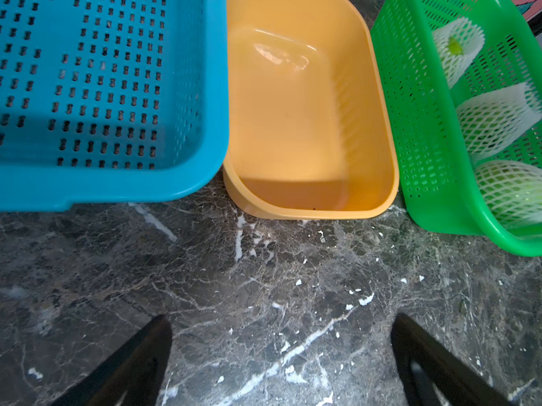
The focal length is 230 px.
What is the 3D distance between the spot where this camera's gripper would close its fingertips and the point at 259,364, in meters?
0.12

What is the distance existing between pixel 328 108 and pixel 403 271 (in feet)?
0.67

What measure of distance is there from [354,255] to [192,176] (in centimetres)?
20.0

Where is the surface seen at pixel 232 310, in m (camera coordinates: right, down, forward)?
(-0.032, 0.084, 0.195)

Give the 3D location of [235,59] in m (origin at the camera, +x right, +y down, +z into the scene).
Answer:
(-0.039, -0.151, 0.254)

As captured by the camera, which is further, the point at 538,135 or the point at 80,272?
the point at 538,135

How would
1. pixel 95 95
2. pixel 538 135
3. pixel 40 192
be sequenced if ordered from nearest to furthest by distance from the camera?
pixel 40 192, pixel 95 95, pixel 538 135

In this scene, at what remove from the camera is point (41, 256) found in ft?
0.54

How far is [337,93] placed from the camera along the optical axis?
0.28m

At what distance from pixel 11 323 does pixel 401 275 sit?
0.33m

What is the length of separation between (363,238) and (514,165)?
0.21m

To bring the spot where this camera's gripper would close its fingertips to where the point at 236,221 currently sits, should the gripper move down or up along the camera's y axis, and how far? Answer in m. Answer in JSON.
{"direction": "up", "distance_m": 0.032}

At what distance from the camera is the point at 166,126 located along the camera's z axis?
0.21 meters

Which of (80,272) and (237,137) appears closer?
(80,272)

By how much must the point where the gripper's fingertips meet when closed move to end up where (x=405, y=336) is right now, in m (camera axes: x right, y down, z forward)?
(0.047, -0.001, -0.012)

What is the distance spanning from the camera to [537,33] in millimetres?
509

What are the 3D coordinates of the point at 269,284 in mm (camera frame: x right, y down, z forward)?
(-1, 69, 210)

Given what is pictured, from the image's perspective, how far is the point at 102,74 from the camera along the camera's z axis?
20.5 cm

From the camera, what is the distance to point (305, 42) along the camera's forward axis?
0.945 feet

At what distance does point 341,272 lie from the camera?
235mm

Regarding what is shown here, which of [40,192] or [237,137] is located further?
[237,137]

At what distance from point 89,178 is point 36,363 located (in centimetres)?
14.3

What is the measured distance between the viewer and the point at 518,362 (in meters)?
0.28

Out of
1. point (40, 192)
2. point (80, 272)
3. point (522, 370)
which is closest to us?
point (40, 192)

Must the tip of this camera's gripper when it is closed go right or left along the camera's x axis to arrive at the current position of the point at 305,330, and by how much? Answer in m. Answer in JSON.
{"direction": "right", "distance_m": 0.028}

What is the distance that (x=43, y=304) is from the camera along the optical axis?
160 mm

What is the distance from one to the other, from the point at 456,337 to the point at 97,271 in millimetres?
366
